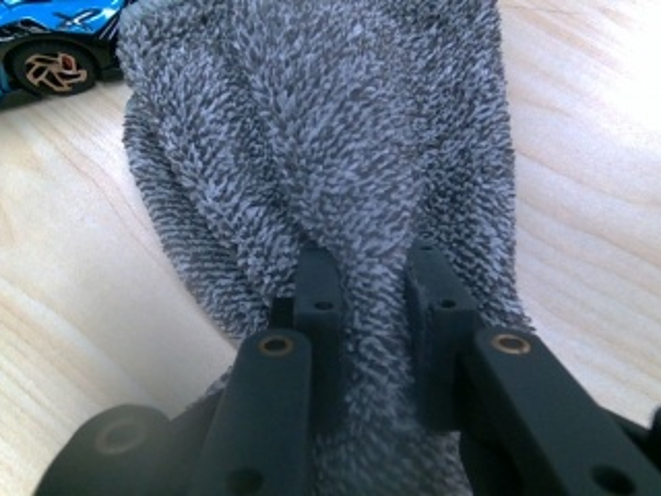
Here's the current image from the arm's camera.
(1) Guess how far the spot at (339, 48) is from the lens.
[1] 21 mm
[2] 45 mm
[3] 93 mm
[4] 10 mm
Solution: 3
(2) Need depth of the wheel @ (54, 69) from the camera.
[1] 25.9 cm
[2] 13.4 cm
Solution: 2
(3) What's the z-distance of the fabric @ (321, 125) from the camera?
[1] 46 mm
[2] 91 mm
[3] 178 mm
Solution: 2
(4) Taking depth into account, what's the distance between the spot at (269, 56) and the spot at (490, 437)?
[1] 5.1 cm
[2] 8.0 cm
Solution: 2
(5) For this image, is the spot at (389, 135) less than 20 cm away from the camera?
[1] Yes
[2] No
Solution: 1
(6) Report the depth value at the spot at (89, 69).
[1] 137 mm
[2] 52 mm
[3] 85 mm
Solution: 1
